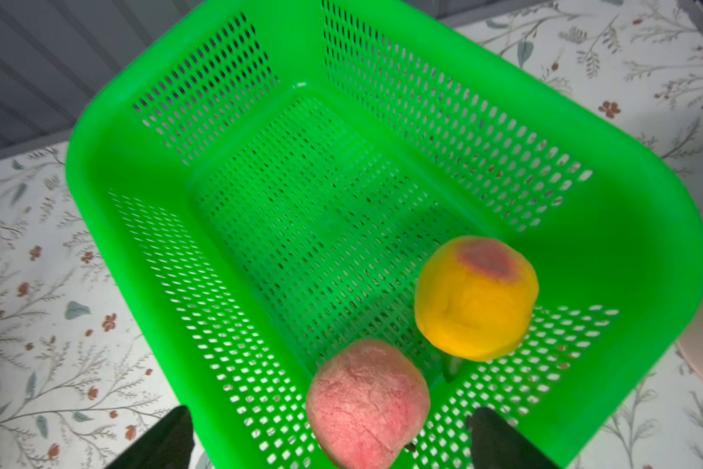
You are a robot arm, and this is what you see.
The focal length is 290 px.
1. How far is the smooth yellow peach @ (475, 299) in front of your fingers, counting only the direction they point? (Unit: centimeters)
Approximately 7.6 cm.
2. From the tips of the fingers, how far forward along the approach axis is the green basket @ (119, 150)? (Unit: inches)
Approximately 7.7 in.
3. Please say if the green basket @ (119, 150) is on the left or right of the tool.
Left.
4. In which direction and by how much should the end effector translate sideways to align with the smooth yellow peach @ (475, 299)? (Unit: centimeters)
7.8 cm to the right.
